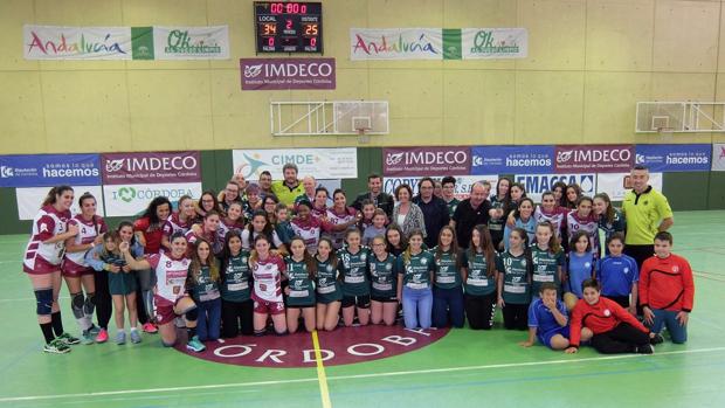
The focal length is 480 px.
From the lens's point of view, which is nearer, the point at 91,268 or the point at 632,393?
the point at 632,393

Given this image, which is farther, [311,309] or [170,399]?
[311,309]

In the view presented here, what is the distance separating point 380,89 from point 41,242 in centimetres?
1041

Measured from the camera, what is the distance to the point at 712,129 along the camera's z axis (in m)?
15.4

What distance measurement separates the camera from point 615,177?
1507 cm

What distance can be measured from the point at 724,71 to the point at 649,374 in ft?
49.8

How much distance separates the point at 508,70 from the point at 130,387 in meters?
13.2

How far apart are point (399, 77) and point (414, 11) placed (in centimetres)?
193

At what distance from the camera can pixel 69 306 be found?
23.8ft

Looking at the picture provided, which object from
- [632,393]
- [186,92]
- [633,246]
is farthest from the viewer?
[186,92]

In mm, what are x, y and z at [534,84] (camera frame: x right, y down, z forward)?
(5223, -3612, 14664)

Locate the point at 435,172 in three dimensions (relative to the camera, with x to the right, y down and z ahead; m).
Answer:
(2.16, -0.93, 14.30)

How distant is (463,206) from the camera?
22.4 ft

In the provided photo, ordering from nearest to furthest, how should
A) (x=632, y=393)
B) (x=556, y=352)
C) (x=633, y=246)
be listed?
(x=632, y=393)
(x=556, y=352)
(x=633, y=246)

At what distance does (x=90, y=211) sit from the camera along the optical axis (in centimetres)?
555

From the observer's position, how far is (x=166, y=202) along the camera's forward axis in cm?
600

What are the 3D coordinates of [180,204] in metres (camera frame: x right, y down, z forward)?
(-2.29, 0.00, 6.10)

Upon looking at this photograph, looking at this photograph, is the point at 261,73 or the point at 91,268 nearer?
the point at 91,268

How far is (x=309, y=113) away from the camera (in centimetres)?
1380

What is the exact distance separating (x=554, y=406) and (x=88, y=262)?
16.4 ft

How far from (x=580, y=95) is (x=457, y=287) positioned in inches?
447

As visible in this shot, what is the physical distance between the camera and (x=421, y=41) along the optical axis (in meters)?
14.0

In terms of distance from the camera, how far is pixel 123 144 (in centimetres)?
1327
